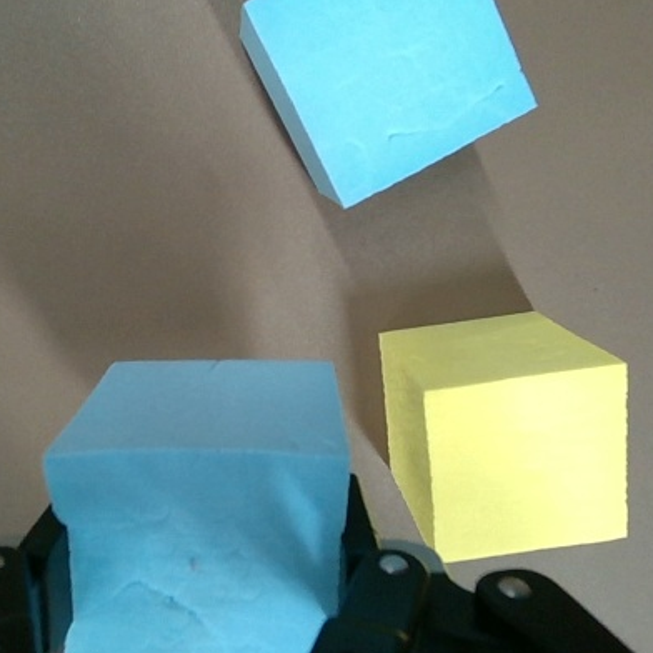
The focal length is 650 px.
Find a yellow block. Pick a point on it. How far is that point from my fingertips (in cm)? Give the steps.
Where the fingertips would meet: at (212, 527), depth ≈ 16.4 cm
Yellow block: at (505, 408), depth ≈ 19.2 cm
Ahead = object depth − fingertip depth = 19.2 − 16.4 = 2.8 cm
Right of the fingertips ≈ 8.6 cm
Down from the fingertips ≈ -2.5 cm
Straight-line distance = √(ahead² + right² + down²) = √(2.8² + 8.6² + (-2.5)²) = 9.4 cm
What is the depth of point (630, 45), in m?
0.229
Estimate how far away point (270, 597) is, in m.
0.130
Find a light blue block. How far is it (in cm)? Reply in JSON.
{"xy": [383, 55], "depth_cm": 17.1}
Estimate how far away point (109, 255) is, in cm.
24.0
